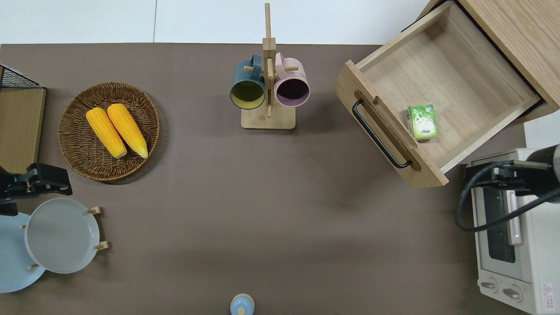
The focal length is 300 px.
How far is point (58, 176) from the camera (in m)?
0.475
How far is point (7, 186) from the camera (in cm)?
40.8
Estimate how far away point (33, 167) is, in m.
0.429
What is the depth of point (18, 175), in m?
0.430
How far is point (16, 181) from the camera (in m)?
0.421
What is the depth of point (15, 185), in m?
0.421
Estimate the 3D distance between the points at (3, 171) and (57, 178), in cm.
6.3
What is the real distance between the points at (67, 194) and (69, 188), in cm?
1.1
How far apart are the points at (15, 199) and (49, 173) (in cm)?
5.5
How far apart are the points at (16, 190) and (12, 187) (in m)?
0.013
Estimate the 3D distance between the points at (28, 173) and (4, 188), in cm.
3.2
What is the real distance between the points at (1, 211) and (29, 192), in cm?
8.8
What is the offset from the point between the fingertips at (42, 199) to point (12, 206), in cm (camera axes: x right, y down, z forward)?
-4.1, 0.9, -1.1
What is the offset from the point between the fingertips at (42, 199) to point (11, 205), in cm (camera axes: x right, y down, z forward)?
-4.2, 0.8, -1.3
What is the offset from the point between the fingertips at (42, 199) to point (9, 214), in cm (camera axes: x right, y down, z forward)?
-3.5, 2.0, -2.2
